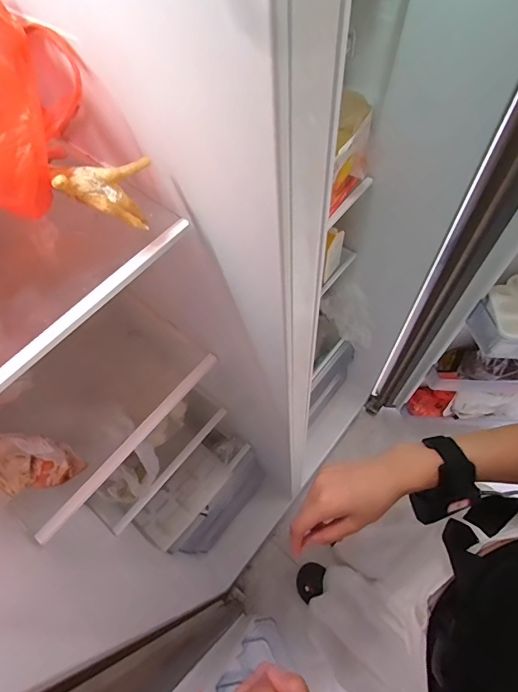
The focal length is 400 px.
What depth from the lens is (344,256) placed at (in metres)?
0.92

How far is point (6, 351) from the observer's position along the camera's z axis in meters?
0.24

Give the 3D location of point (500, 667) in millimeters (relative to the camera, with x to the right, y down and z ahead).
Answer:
(210, 280, 349)

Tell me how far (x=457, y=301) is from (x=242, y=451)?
26.74 inches

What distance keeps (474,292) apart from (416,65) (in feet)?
1.77

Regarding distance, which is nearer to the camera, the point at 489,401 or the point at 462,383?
the point at 462,383

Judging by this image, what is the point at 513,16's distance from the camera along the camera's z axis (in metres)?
0.59

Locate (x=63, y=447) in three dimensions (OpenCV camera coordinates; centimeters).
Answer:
(-22.9, 11.9, 47.1)

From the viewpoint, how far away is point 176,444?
0.96 meters

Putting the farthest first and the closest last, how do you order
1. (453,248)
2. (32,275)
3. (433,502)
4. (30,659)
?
1. (453,248)
2. (433,502)
3. (30,659)
4. (32,275)

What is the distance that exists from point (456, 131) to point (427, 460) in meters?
0.80

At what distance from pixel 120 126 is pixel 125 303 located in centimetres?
32.0

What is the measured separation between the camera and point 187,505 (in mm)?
870

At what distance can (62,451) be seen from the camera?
18.33 inches

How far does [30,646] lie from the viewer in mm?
341

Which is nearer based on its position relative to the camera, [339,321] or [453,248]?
[453,248]

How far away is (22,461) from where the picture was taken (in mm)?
408

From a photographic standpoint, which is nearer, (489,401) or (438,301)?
(438,301)

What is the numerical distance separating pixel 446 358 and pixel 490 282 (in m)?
0.22

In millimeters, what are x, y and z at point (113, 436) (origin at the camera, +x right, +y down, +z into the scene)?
(-197, 122, 540)

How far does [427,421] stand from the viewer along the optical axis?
130.4cm

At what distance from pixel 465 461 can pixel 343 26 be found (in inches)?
14.79

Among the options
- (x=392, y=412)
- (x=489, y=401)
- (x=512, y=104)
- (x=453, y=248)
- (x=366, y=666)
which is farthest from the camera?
(x=392, y=412)
